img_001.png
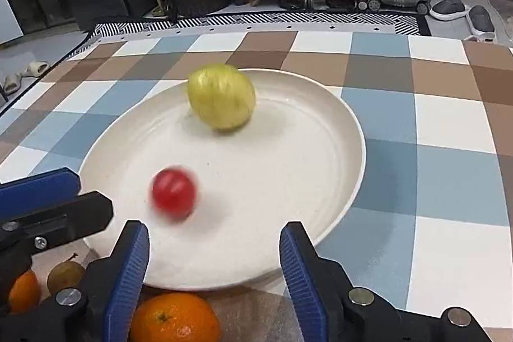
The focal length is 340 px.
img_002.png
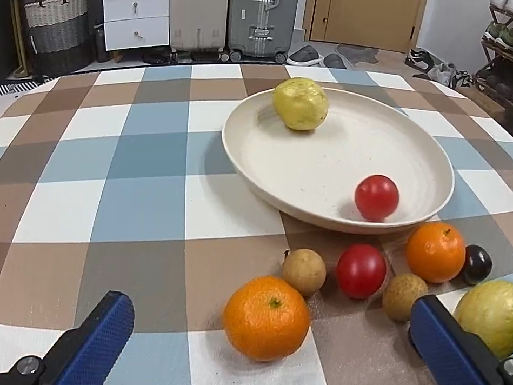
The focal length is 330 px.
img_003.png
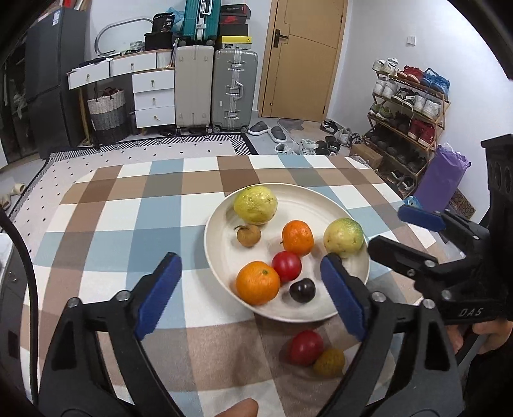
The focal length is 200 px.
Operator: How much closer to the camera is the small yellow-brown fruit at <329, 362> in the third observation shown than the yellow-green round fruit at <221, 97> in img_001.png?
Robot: 134 millimetres
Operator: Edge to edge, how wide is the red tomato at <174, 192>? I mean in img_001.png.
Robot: 31 millimetres
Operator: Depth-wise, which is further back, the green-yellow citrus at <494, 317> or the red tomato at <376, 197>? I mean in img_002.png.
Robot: the red tomato
